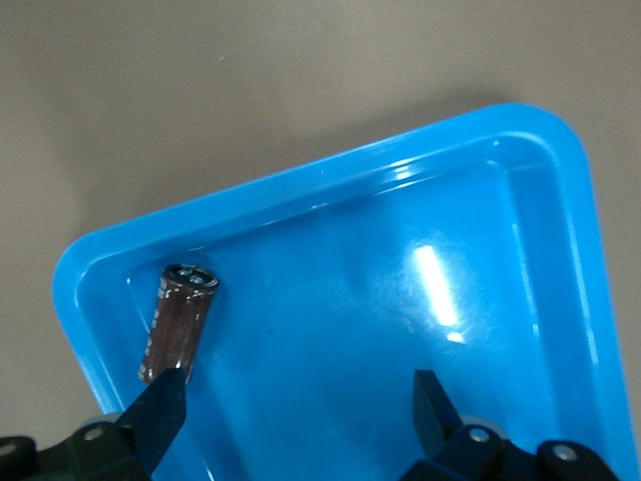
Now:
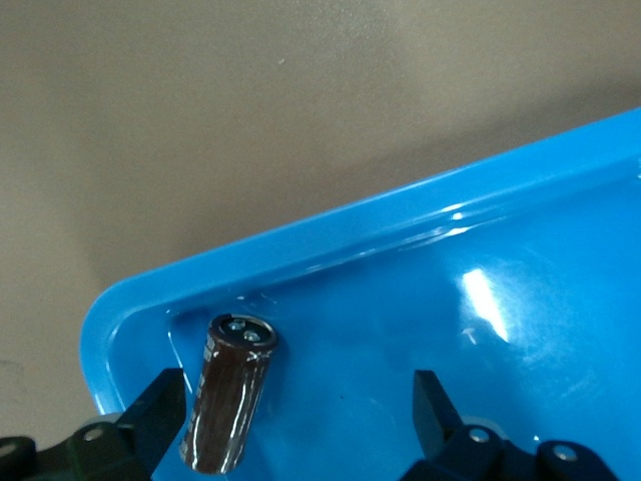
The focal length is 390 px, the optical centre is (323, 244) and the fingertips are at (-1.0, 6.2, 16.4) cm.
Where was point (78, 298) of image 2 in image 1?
[52, 247]
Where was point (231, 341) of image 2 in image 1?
[180, 282]
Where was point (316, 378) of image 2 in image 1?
[251, 315]
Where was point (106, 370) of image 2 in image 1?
[75, 306]
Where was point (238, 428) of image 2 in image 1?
[187, 351]
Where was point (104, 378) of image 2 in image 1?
[74, 313]
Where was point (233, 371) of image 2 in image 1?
[182, 306]
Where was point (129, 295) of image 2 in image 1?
[94, 245]
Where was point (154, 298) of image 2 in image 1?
[116, 248]
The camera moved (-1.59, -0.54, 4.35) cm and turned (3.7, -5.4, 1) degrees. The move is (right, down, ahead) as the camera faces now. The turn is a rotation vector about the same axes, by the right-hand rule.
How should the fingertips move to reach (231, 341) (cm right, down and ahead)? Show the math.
Same point in image 1: (180, 282)
Lens distortion: small
With the camera's turn undone = (180, 282) rotated by (-3.7, 5.4, -1) degrees = (220, 308)
Disparity in y = 308 - 341 = -33 px
Pixels from centre = 308 - 244 = 64 px
Depth = (focal length · move down - pixels from centre · move ahead) / disparity = (390 · (-0.54) - 64 · 4.35) / (-33) = (-210.6 - 278.4) / (-33) = -489 / (-33) = 14.8 cm
Right of the camera = (x - centre x) · depth / focal length = (231 - 323) · 14.8 / 390 = -3.5 cm
Down from the camera = (y - centre y) · depth / focal length = (341 - 244) · 14.8 / 390 = 3.7 cm
From the fingertips = (right, down, depth) - fingertips = (-3.5, 3.7, 14.8) - (-1.0, 6.2, 16.4) = (-2.5, -2.5, -1.6) cm
Between the fingers? no
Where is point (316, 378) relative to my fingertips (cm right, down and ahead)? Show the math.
Same point in image 1: (251, 315)
Lens distortion: small
With the camera's turn undone = (251, 315) rotated by (-3.7, 5.4, -1) degrees = (289, 341)
Disparity in y = 341 - 378 = -37 px
Pixels from centre = 341 - 244 = 97 px
Depth = (focal length · move down - pixels from centre · move ahead) / disparity = (390 · (-0.54) - 97 · 4.35) / (-37) = (-210.6 - 421.95) / (-37) = -632.55 / (-37) = 17.1 cm
Right of the camera = (x - centre x) · depth / focal length = (316 - 323) · 17.1 / 390 = -0.3 cm
Down from the camera = (y - centre y) · depth / focal length = (378 - 244) · 17.1 / 390 = 5.9 cm
From the fingertips = (right, down, depth) - fingertips = (-0.3, 5.9, 17.1) - (-1.0, 6.2, 16.4) = (0.7, -0.3, 0.7) cm
Between the fingers? maybe
